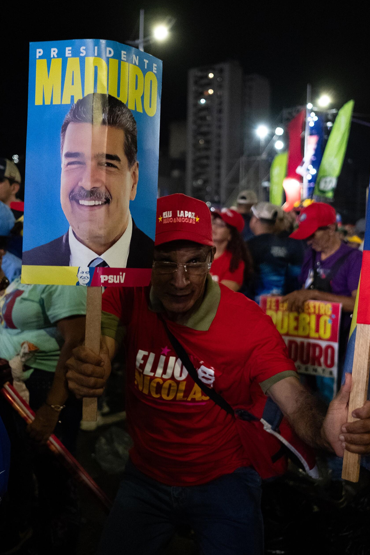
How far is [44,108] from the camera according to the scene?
1835 millimetres

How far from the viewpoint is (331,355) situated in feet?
14.9

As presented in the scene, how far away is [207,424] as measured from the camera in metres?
2.33

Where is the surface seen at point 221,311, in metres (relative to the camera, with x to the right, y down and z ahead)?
(0.18, 0.17, 2.40)

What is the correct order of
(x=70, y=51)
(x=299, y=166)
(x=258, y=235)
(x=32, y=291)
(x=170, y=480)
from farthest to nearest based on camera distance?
(x=299, y=166) > (x=258, y=235) > (x=32, y=291) > (x=170, y=480) > (x=70, y=51)

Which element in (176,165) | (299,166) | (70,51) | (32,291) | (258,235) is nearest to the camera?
(70,51)

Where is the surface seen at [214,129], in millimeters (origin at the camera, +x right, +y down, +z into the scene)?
(4308, -21696, 69268)

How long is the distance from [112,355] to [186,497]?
768 mm

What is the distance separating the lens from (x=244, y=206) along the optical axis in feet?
27.3

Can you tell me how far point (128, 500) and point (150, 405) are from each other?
457 mm

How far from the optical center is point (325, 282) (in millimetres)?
4933

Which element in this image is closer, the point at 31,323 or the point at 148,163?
the point at 148,163

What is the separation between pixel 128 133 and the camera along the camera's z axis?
1.87 m

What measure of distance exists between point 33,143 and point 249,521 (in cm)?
188

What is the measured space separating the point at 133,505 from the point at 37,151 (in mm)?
1675

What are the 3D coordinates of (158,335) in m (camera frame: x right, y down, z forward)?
(-0.13, 0.29, 2.41)

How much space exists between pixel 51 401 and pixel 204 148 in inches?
2777

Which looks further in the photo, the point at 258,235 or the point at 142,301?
the point at 258,235

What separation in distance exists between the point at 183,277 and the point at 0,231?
192 centimetres

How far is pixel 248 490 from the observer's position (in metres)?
2.27

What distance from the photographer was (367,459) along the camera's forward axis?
6.21 feet

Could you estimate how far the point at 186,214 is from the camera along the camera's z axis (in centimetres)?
239

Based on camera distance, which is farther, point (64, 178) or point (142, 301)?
point (142, 301)
